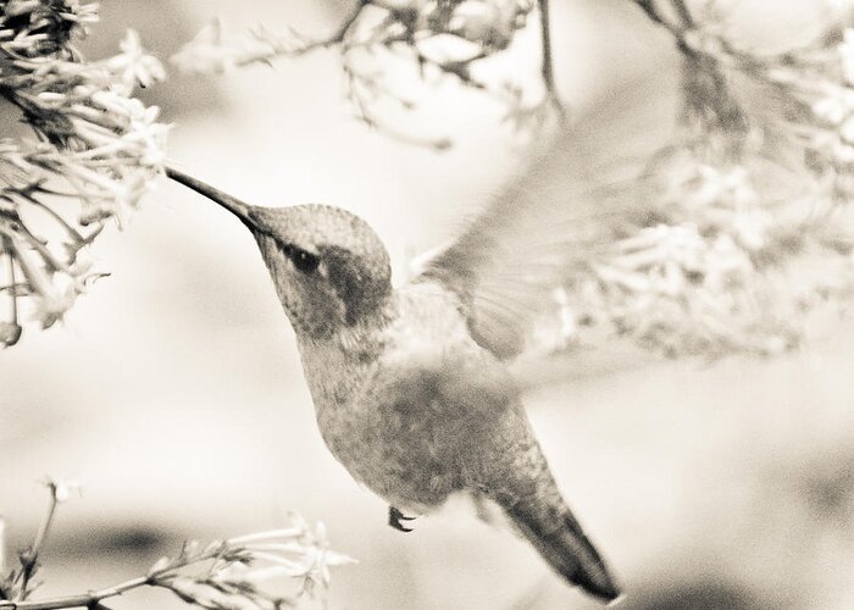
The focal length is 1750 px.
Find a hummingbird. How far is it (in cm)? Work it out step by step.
Pixel: (430, 358)
Endpoints: (170, 167), (609, 599)
Span in the image = √((609 - 170)² + (599 - 167)²) = 616 px
Actual span ≈ 9.0 cm
Depth = focal length · actual span / span in the image = 1750 · 9.0 / 616 = 25.6 cm
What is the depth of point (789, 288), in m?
0.30
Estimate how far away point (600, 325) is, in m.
0.28
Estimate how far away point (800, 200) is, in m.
0.29
